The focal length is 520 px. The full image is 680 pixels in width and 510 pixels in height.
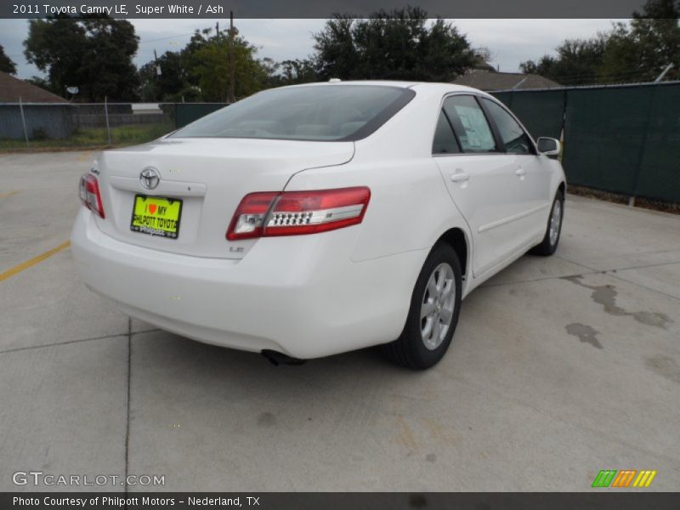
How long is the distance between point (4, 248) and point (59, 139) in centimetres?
2075

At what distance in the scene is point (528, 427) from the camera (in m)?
2.44

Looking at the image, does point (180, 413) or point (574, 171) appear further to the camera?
point (574, 171)

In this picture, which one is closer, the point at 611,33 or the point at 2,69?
the point at 611,33

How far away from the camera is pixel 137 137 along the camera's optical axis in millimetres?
23281

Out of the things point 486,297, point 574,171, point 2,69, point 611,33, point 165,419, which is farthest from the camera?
point 2,69

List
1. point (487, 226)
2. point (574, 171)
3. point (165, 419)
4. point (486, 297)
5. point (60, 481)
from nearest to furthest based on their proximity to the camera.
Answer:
point (60, 481)
point (165, 419)
point (487, 226)
point (486, 297)
point (574, 171)

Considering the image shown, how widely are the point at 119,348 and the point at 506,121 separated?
10.4 feet

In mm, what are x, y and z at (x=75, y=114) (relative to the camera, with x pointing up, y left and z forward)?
(6478, 12192, 24062)

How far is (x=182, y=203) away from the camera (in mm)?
2285

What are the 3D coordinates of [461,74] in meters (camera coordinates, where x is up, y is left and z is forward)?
(14.16, -9.50, 40.97)

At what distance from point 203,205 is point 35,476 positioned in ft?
4.20

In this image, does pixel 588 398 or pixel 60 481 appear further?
pixel 588 398

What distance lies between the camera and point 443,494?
2.03 meters

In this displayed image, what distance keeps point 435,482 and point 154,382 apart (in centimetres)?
156

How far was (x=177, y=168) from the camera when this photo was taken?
2.28 m

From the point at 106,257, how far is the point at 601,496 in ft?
7.79

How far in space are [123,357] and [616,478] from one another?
259cm

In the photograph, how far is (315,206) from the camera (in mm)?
2078

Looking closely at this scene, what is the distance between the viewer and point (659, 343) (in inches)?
131

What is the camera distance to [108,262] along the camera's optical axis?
2.49m

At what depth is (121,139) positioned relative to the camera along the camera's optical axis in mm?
23141

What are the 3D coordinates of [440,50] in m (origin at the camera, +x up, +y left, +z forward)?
(15.00, -7.39, 38.34)
